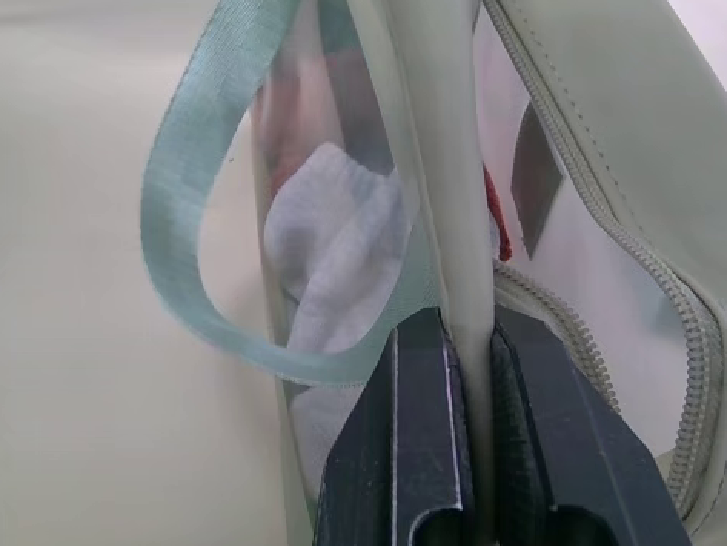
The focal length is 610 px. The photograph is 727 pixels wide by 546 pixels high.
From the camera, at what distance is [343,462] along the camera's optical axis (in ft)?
0.209

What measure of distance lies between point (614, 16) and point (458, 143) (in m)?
0.068

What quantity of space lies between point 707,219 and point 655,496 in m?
0.069

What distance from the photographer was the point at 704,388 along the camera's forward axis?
81mm

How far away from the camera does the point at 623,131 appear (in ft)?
0.380

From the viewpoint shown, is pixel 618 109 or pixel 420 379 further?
pixel 618 109

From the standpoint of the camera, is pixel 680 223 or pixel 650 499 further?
pixel 680 223

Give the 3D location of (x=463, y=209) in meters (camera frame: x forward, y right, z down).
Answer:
(0.086, 0.014, -0.009)

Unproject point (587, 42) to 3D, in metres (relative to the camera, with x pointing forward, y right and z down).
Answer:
(0.125, 0.047, -0.048)

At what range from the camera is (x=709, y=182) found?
11.1 centimetres

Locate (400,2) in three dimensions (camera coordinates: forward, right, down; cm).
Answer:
(9.7, 0.6, -4.3)

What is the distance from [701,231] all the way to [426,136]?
56mm

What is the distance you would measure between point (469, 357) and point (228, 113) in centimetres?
10.6

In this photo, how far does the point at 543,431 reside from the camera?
62 millimetres

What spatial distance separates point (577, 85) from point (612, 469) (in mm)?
85

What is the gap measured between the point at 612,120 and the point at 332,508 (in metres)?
0.094

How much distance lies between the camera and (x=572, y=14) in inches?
5.06

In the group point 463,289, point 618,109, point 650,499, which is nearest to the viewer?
point 650,499

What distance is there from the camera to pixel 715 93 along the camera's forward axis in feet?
0.396

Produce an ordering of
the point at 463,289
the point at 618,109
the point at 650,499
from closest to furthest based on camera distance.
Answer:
the point at 650,499 → the point at 463,289 → the point at 618,109

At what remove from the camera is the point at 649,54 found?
12.5cm

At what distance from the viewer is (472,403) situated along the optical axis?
0.249 ft
